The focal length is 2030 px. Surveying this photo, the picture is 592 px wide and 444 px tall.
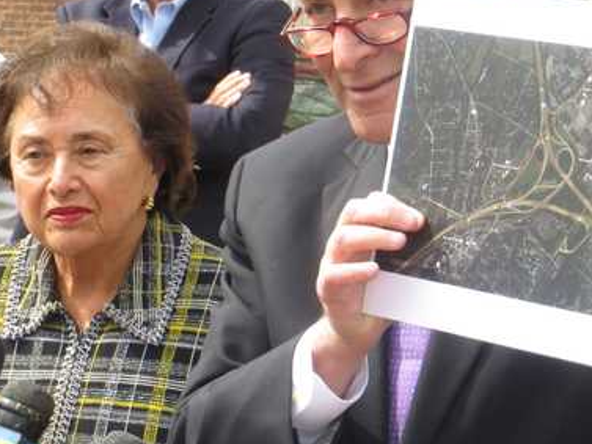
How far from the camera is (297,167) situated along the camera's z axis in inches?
107

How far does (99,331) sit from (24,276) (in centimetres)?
19

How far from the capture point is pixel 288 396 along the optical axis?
245 cm

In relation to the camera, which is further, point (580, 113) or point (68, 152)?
point (68, 152)

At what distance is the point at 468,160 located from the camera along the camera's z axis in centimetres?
224

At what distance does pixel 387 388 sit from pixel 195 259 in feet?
4.02

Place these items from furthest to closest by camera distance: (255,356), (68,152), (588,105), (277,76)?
(277,76) → (68,152) → (255,356) → (588,105)

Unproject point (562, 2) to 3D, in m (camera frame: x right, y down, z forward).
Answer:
(0.29, -0.24, 2.21)

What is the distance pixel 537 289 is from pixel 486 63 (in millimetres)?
257

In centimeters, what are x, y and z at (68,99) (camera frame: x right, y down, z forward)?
(-40, -21, 357)

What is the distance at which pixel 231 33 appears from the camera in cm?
657

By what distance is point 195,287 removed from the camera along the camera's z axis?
3.65 metres

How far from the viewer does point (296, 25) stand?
100 inches

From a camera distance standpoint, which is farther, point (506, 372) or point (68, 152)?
point (68, 152)

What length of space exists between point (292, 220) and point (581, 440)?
1.63ft

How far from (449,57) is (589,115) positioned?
0.56 feet

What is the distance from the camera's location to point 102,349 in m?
3.53

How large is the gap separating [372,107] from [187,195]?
1.43m

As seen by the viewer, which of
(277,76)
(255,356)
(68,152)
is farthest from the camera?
(277,76)

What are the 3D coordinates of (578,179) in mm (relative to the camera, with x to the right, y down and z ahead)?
(306, -46, 2197)

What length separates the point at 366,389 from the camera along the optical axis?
2.50 metres

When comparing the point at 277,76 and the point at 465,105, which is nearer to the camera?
the point at 465,105

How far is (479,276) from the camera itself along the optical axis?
2.21 metres
